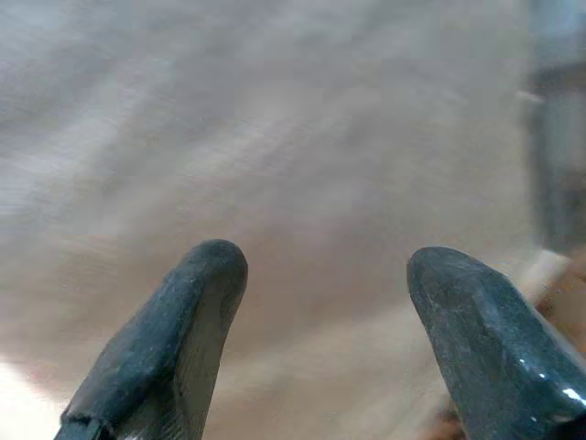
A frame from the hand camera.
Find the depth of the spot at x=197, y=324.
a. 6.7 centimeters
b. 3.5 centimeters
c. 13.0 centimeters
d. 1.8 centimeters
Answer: a
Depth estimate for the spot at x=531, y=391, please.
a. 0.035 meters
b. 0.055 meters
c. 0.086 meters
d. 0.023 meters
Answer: b
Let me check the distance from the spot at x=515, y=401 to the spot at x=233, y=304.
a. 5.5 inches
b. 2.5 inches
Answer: b
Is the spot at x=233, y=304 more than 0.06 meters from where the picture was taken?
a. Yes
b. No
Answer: a
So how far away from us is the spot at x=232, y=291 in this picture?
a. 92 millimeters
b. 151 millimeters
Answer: a
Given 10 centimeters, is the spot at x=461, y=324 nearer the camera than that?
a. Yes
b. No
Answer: a
